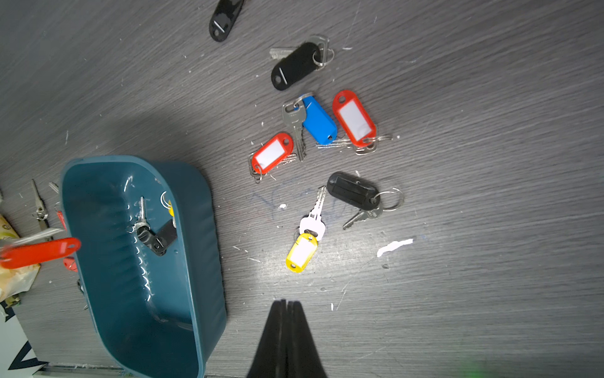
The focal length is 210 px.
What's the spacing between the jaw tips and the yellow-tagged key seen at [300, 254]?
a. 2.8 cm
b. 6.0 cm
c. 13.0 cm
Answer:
c
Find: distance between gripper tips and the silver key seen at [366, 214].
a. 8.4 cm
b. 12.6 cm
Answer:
b
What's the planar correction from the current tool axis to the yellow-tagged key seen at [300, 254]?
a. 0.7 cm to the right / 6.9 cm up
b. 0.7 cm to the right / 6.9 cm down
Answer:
b
